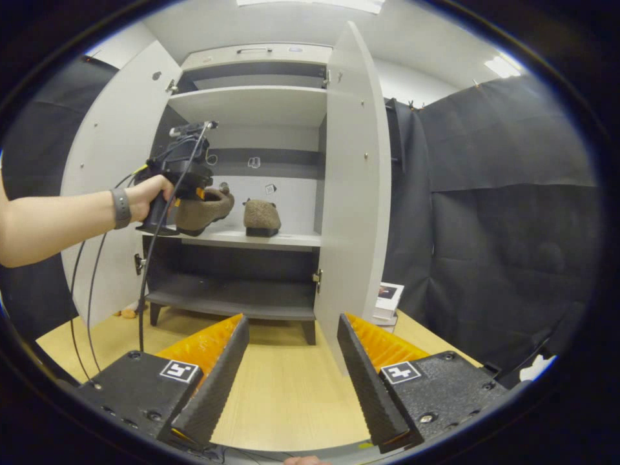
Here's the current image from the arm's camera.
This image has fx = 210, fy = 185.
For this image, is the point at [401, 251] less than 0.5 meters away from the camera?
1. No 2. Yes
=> 1.
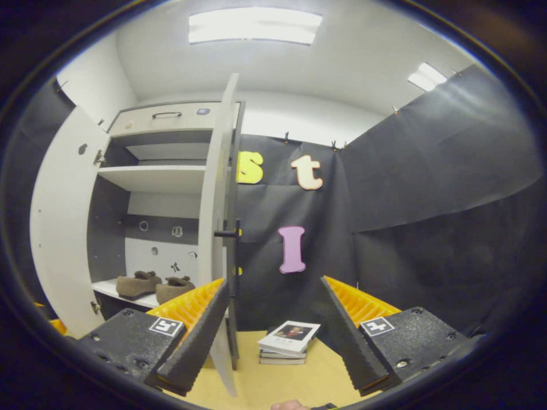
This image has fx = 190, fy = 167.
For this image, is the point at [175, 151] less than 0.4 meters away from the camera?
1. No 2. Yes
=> 1.
